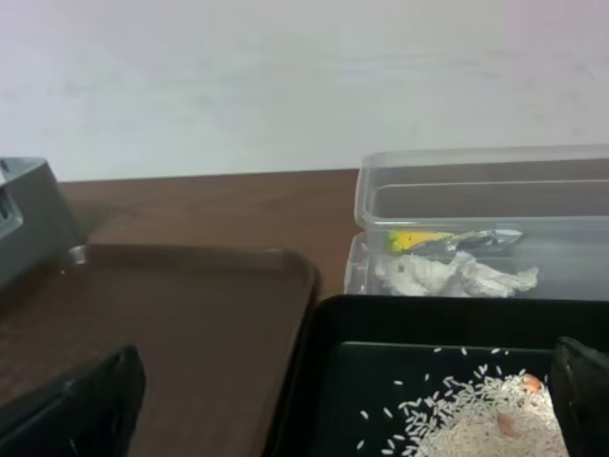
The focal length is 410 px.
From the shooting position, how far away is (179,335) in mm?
350

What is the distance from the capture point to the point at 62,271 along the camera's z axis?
45.7 centimetres

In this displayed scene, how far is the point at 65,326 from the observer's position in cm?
37.7

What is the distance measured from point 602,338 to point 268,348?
0.245 m

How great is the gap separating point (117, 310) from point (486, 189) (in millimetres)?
359

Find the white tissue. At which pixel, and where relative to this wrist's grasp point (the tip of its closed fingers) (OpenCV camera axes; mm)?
[462,276], offset (112, 2, 208)

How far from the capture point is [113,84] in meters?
0.601

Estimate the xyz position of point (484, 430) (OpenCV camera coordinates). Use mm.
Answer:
(109, 123, 240)

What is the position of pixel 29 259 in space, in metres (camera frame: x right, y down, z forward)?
(-0.284, 0.032, 0.449)

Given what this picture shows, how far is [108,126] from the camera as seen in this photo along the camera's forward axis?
63.5 centimetres

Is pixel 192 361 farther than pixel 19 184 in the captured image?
No

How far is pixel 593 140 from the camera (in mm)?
545

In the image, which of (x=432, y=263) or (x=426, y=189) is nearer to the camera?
(x=432, y=263)

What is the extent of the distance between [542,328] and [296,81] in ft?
1.416

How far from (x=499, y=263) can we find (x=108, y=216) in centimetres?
48.4

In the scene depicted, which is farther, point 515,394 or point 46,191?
point 46,191

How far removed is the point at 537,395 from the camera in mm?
256

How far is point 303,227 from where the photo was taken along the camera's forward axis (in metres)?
0.484
